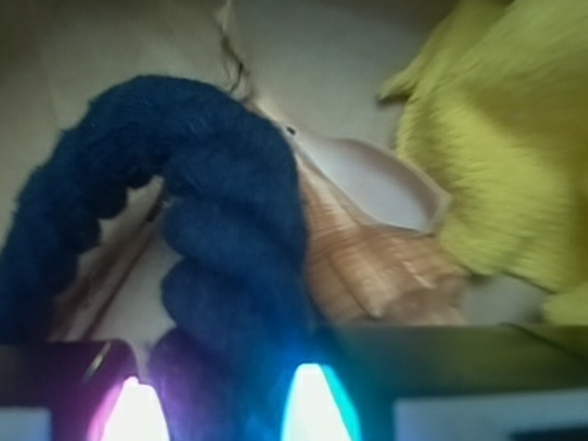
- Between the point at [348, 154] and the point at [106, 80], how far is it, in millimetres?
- 68 mm
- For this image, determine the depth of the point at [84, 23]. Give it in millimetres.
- 141 mm
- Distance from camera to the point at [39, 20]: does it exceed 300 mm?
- No
